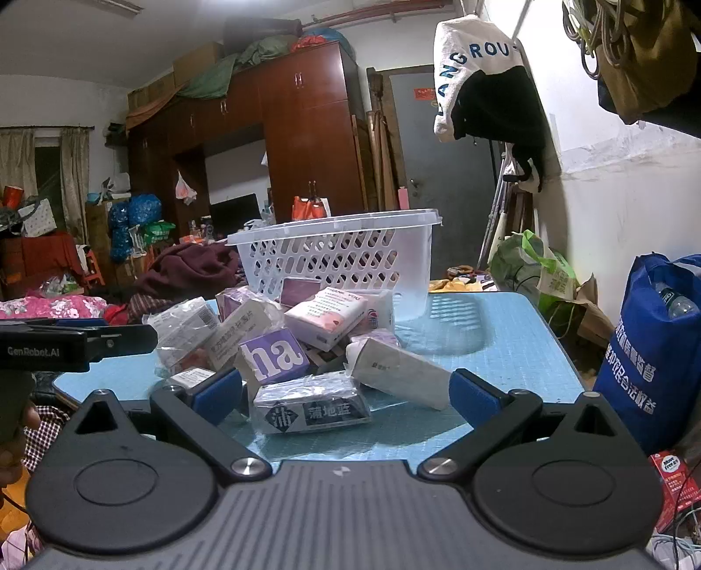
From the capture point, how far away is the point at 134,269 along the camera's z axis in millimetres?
2763

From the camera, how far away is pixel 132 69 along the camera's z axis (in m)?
2.56

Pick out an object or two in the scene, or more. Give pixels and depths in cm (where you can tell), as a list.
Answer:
- blue bag (656, 359)
- dark-labelled wrapped box (311, 407): 20.5 cm
- green bag (530, 267)

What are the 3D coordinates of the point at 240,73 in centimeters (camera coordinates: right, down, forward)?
(-98.7, -201.9, 239.1)

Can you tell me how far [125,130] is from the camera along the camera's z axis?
9.675ft

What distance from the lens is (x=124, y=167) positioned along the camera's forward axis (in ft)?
10.21

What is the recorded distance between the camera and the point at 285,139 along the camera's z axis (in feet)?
8.16

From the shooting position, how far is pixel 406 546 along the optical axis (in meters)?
0.04

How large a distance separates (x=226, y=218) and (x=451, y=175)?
7.239 feet

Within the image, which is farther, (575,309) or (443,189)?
(443,189)

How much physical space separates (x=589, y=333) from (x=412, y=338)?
565mm

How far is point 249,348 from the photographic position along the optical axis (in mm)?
244

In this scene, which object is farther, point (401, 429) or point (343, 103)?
point (343, 103)

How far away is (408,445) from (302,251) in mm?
270

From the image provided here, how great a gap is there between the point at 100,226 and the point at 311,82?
8.929ft

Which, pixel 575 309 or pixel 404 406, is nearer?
pixel 404 406

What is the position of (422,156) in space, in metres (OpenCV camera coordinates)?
(0.628, -1.146, 2.536)

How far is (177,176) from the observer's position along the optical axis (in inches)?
115.93
